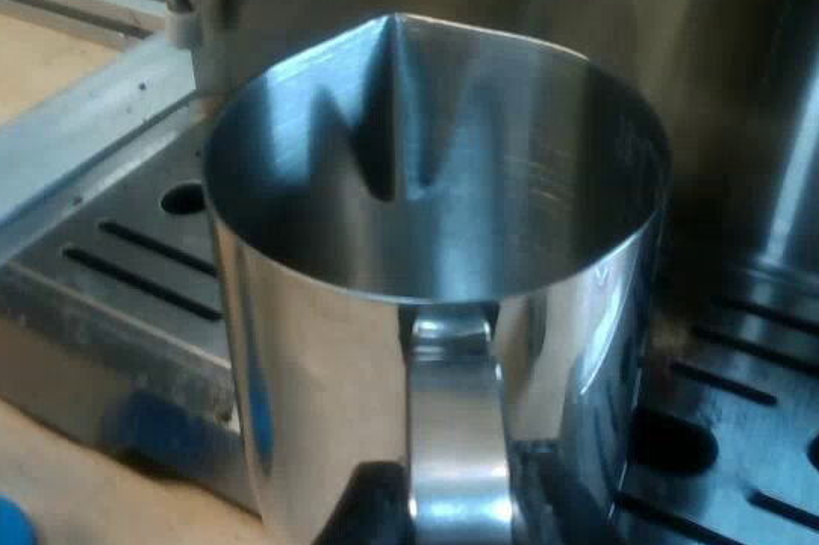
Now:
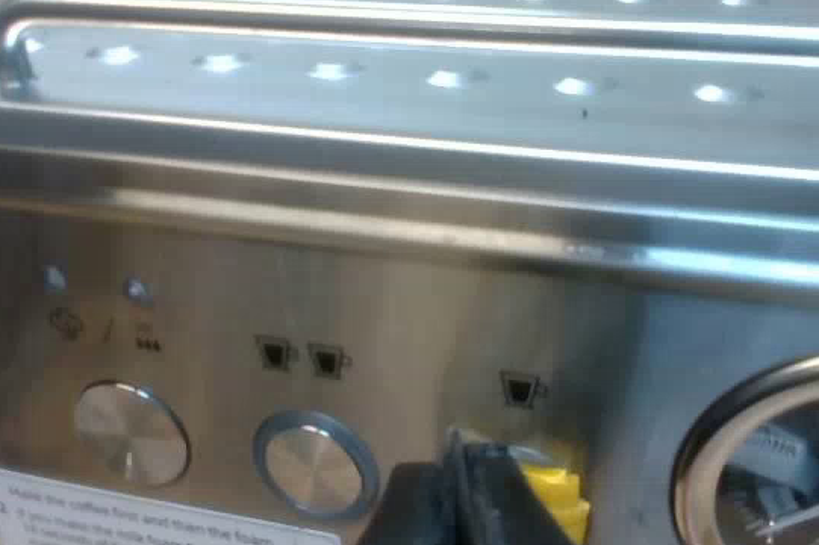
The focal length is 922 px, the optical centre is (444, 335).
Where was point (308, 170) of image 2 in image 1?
out of view
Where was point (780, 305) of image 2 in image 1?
out of view
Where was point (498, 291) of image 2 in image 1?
out of view
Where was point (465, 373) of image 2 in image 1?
out of view
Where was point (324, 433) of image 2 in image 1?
out of view
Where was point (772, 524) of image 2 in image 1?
out of view
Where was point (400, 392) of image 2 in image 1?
out of view
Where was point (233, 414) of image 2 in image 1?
out of view
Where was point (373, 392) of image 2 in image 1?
out of view
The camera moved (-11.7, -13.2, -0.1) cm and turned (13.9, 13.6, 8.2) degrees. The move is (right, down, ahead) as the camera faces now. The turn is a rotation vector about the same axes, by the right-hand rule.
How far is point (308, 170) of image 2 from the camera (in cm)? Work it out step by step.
In image 1: out of view, so can't triangulate
Estimated depth ~ 11.8 cm
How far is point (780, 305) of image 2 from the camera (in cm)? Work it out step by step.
In image 1: out of view, so can't triangulate
Estimated depth ~ 10.9 cm
